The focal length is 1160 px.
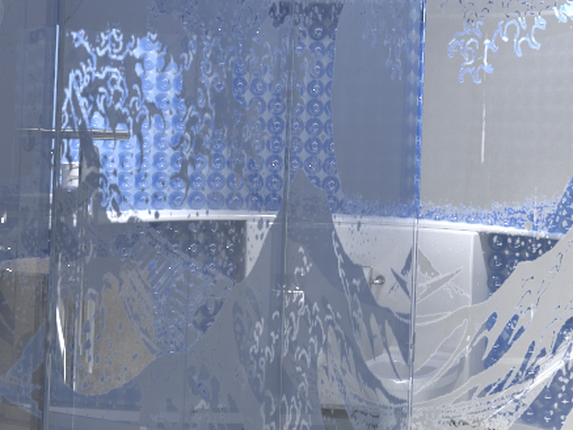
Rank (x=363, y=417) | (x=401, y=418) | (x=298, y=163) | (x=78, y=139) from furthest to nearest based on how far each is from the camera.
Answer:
(x=401, y=418) > (x=363, y=417) > (x=298, y=163) > (x=78, y=139)

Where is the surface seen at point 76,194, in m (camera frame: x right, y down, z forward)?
(-0.46, -0.05, 2.62)

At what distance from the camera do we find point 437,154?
4344mm

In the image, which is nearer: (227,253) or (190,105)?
(190,105)

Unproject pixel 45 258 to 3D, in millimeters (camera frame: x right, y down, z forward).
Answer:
(-520, 92, 2578)

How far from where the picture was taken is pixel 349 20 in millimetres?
3809

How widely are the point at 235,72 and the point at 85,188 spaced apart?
2.36 feet

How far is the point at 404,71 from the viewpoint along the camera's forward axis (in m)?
4.28

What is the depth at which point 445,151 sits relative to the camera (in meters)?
4.33

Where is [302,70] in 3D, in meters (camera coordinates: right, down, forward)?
(0.05, -0.44, 3.52)

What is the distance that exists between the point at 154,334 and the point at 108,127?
56 cm

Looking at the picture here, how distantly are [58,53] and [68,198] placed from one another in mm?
319

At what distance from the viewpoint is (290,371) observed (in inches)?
141

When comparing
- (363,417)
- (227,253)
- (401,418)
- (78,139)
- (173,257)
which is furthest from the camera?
(401,418)

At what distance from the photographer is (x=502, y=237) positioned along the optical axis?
425 centimetres

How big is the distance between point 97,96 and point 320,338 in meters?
1.40

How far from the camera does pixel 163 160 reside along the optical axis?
2919mm

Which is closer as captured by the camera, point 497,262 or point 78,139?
point 78,139

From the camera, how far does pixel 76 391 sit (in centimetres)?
268

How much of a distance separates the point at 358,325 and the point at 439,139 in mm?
797

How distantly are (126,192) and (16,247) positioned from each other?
0.37 meters

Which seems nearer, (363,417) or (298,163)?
(298,163)

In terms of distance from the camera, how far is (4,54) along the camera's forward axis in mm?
2406
